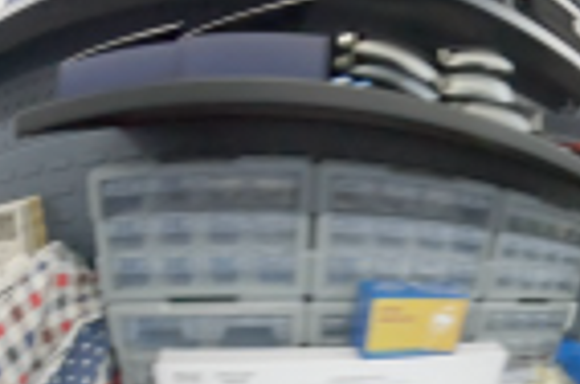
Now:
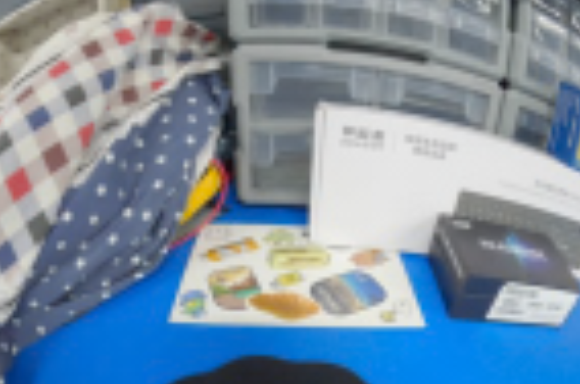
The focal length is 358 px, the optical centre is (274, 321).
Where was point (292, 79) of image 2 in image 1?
[147, 329]
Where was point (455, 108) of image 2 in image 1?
[264, 333]
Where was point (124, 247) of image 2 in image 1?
out of view
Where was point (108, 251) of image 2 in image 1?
out of view
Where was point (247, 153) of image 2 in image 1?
[127, 375]
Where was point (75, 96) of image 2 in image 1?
[13, 352]
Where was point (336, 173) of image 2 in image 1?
out of view
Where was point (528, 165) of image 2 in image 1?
[318, 370]
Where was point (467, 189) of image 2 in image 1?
out of view
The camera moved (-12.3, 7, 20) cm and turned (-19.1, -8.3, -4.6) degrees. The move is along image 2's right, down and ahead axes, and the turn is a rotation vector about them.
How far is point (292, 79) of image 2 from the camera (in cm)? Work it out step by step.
Same point in image 1: (147, 329)
Lens distortion: too large to triangulate
Estimated depth ≈ 29.6 cm
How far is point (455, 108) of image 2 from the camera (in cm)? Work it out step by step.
Same point in image 1: (264, 333)
Lens distortion: too large to triangulate
Estimated depth ≈ 28.9 cm
